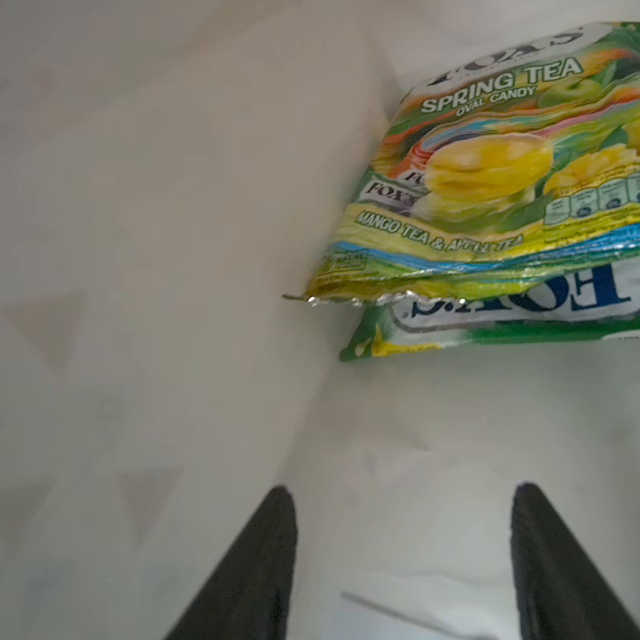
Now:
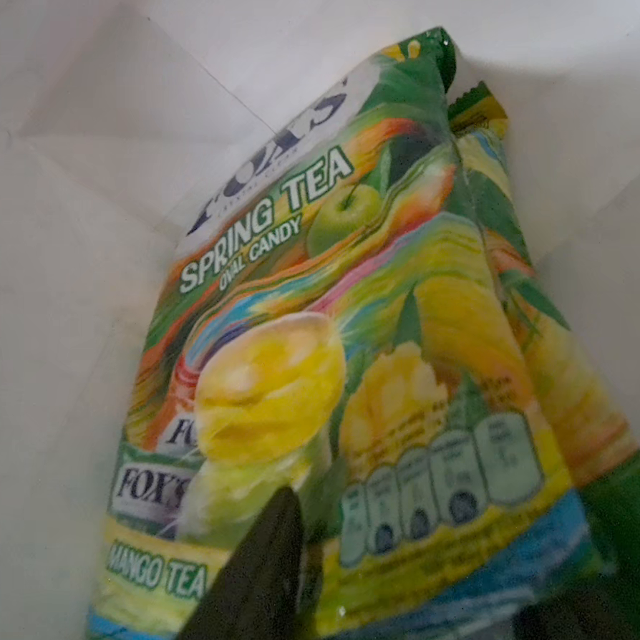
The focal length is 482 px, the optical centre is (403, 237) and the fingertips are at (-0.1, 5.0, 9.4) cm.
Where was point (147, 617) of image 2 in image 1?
[386, 244]
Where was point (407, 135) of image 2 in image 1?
[630, 59]
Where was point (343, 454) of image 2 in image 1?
[547, 192]
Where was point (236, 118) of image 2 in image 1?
[486, 28]
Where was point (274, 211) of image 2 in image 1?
[514, 80]
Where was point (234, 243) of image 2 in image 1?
[475, 92]
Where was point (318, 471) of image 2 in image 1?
[522, 203]
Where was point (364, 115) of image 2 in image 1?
[598, 45]
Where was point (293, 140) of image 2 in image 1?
[533, 49]
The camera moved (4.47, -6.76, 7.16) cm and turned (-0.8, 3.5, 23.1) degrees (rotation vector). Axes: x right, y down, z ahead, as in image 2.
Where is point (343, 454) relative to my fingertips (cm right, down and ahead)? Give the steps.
In image 1: (547, 192)
Lens distortion: small
Without the rotation = (547, 192) rotated by (0.8, -3.5, -23.1) degrees = (487, 140)
Parallax in y = 140 − 454 = -314 px
Pixels from centre = 140 − 237 = -97 px
Depth = (focal length × move down − pixels from centre × move ahead) / parallax = (482 × (-6.76) − (-97) × 7.16) / (-314) = (-3258.32 − (-694.52)) / (-314) = -2563.8 / (-314) = 8.2 cm
Right of the camera ≈ -1.0 cm
Down from the camera ≈ 3.5 cm
From the fingertips = (right, down, depth) − fingertips = (-1.0, 3.5, 8.2) − (-0.1, 5.0, 9.4) = (-0.9, -1.5, -1.2) cm
Would the fingertips close on that exact spot? no
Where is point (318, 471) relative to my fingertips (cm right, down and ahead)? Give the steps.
In image 1: (522, 203)
Lens distortion: small
Without the rotation = (522, 203) rotated by (0.8, -3.5, -23.1) degrees = (468, 159)
Parallax in y = 159 − 471 = -312 px
Pixels from centre = 159 − 237 = -78 px
Depth = (focal length × move down − pixels from centre × move ahead) / parallax = (482 × (-6.76) − (-78) × 7.16) / (-312) = (-3258.32 − (-558.48)) / (-312) = -2699.84 / (-312) = 8.7 cm
Right of the camera ≈ -1.5 cm
Down from the camera ≈ 3.9 cm
From the fingertips = (right, down, depth) − fingertips = (-1.5, 3.9, 8.7) − (-0.1, 5.0, 9.4) = (-1.4, -1.1, -0.7) cm
Would the fingertips close on that exact spot? maybe
